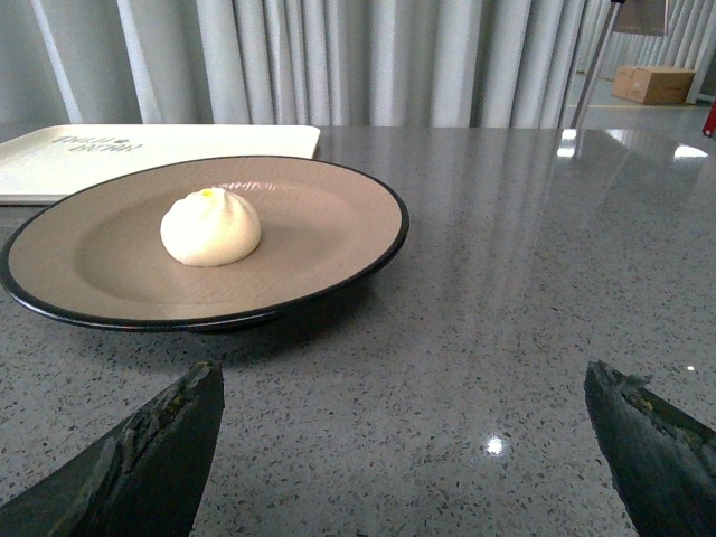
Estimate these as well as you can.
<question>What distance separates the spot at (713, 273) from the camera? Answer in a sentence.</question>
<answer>The depth is 30.5 centimetres.</answer>
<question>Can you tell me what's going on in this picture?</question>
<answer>A gripper's dark fingers reach over a shiny speckled table where a pale bun-shaped item sits on a brownish plate, with a white curtain behind.</answer>
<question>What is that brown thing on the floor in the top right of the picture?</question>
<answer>A cardboard box</answer>
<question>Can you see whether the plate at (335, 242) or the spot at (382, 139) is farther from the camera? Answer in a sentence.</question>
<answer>The spot at (382, 139), it's more distant.</answer>
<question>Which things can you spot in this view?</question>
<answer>A dark-rimmed plate with a pale bun-shaped item on it, a cream flat object, a speckled grey tabletop, a white curtain, a cardboard box and two dark gripper fingers.</answer>
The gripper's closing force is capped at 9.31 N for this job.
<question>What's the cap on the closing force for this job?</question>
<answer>9.31 N</answer>
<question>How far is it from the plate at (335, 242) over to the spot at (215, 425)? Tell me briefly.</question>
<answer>~19.8 centimetres</answer>
